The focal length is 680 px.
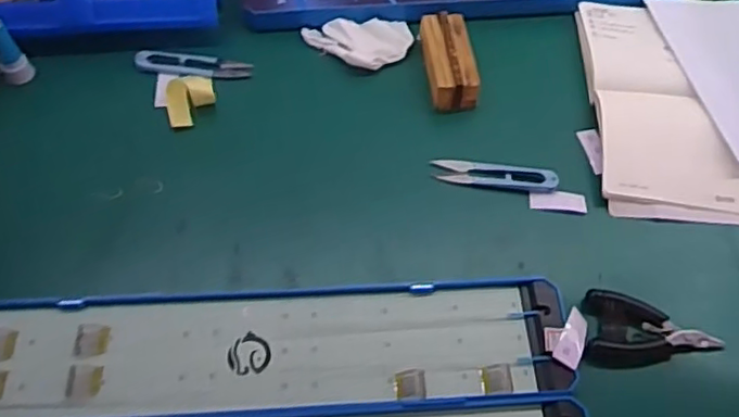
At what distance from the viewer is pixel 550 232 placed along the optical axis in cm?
53.9

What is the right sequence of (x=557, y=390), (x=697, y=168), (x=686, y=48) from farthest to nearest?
(x=686, y=48)
(x=697, y=168)
(x=557, y=390)

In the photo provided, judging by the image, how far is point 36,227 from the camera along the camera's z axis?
55.0cm

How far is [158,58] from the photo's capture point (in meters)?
0.61

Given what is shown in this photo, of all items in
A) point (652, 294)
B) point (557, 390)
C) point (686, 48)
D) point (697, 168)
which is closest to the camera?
point (557, 390)

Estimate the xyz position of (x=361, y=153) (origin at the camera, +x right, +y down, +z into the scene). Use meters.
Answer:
(-0.006, -0.047, 0.575)

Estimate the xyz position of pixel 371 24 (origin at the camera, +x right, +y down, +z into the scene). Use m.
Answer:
(0.002, -0.177, 0.645)

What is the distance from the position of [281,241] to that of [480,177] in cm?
17.3

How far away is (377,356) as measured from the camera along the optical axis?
47.9 centimetres

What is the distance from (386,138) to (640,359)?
26.8 cm

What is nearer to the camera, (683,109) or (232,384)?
(232,384)

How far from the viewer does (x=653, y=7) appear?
0.66 m

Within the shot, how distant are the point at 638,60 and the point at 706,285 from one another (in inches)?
8.67

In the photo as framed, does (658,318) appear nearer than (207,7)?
Yes

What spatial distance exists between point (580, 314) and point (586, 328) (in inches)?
0.44

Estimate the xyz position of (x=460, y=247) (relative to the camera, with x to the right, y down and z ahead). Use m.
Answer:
(0.072, 0.030, 0.530)

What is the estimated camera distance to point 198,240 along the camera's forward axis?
0.53 m

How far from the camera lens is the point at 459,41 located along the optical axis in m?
0.61

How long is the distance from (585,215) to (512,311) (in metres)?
0.11

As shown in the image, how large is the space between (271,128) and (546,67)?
268 mm

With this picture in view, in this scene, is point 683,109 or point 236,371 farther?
point 683,109

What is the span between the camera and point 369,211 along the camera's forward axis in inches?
21.39

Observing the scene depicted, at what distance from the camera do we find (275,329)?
0.49m
